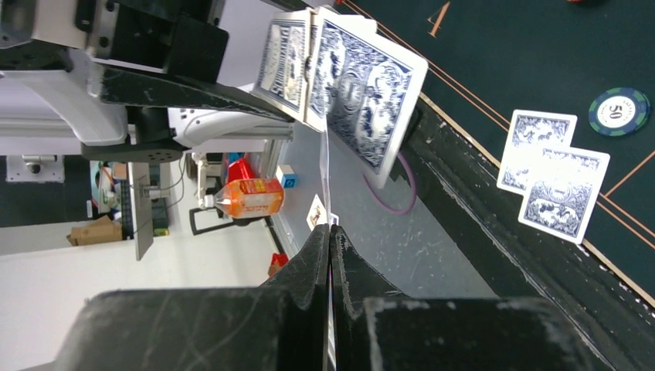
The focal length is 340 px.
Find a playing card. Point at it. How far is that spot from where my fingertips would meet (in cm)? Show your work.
Where the fingertips would meet: pixel (329, 249), depth ~ 14.8 cm
Playing card: pixel (569, 170), depth ~ 32.0 cm
Ahead = object depth - fingertip depth = 32.0 - 14.8 = 17.2 cm
Right of the fingertips ~ 22.9 cm
Down from the fingertips ~ -4.5 cm
Straight-line distance = sqrt(ahead**2 + right**2 + down**2) = sqrt(17.2**2 + 22.9**2 + (-4.5)**2) = 29.0 cm
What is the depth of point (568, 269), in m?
0.33
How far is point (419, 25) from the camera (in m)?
0.47
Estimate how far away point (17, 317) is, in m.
2.22
